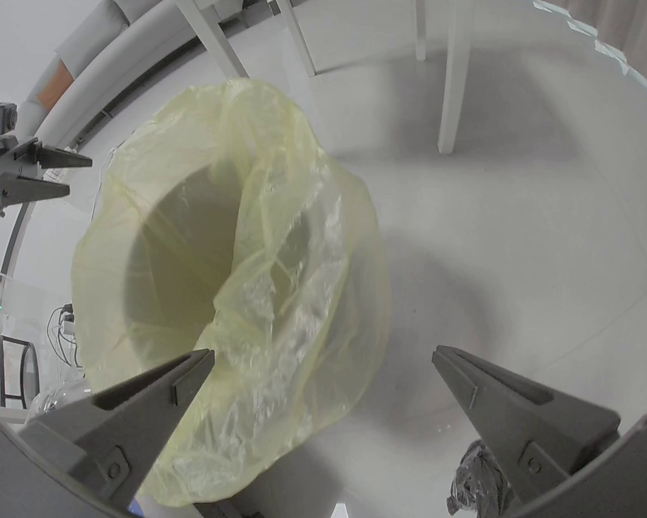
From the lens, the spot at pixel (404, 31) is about 58 centimetres away.
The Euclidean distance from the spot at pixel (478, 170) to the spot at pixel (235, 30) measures 170 centimetres.
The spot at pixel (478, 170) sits 38 centimetres from the camera.
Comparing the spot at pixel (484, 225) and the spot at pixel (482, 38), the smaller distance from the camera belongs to the spot at pixel (484, 225).
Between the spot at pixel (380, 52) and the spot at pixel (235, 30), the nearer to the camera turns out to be the spot at pixel (380, 52).
